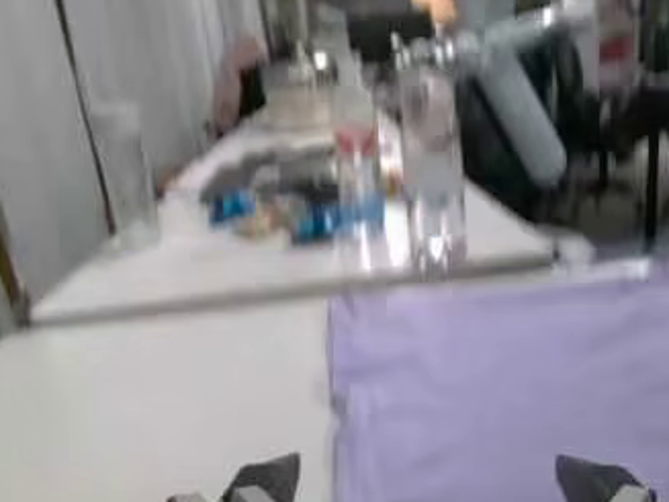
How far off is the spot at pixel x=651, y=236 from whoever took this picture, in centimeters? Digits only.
249.2

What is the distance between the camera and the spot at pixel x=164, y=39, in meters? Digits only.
3.993

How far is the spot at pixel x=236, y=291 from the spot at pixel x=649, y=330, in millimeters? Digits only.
307

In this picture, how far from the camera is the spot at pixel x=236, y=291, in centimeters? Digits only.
54.3

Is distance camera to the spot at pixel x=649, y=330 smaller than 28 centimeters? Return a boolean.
False

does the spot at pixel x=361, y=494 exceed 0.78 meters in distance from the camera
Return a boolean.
False

